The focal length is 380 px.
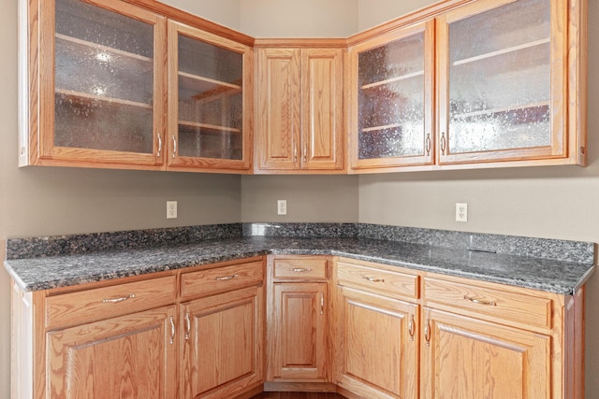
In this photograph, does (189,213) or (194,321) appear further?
(189,213)

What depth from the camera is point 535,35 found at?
1729mm

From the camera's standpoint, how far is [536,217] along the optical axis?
6.49ft

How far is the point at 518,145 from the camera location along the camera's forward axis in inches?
69.7

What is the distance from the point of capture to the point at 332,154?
2498mm

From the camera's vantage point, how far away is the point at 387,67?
7.57 feet

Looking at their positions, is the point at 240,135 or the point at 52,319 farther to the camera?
the point at 240,135

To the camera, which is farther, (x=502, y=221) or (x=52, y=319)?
(x=502, y=221)

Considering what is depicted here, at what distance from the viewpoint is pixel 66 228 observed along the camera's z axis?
2.04m

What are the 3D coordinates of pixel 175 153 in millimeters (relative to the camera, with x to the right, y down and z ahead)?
(-691, -256, 2145)

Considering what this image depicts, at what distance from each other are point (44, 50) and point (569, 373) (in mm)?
2556

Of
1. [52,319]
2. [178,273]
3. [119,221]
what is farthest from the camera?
[119,221]

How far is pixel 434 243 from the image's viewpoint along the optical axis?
2383 mm

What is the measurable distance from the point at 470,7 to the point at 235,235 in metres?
2.01

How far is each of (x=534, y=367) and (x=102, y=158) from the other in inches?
82.1

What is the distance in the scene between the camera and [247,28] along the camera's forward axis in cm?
288

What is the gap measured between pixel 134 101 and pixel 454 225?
1932mm

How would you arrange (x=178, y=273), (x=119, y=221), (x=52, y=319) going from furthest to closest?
(x=119, y=221), (x=178, y=273), (x=52, y=319)

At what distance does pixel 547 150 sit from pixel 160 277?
71.4 inches

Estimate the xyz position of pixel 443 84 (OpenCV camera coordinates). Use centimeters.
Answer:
(76, -61, 203)

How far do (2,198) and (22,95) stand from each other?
521 mm

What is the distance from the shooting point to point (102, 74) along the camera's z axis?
1896 millimetres

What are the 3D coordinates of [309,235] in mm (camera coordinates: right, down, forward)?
(72, 266, 2803)
